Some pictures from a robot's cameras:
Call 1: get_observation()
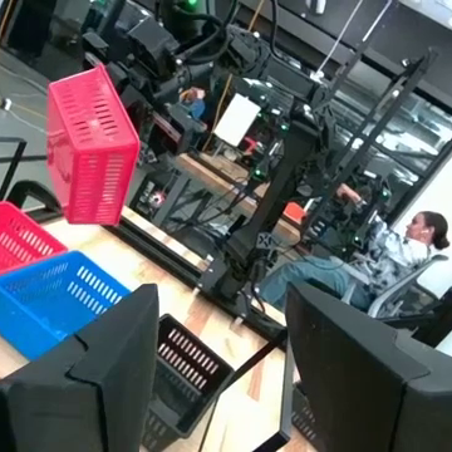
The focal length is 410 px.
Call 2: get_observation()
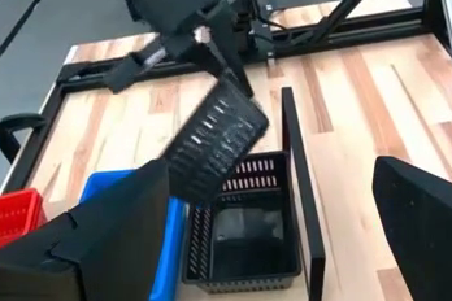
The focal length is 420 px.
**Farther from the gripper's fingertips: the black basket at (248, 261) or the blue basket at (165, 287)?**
black basket

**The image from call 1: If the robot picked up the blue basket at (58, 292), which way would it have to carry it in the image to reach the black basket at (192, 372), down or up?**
down

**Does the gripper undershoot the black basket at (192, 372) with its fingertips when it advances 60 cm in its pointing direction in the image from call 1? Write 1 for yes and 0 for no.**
0

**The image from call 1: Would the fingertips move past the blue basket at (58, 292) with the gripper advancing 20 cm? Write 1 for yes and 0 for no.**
0

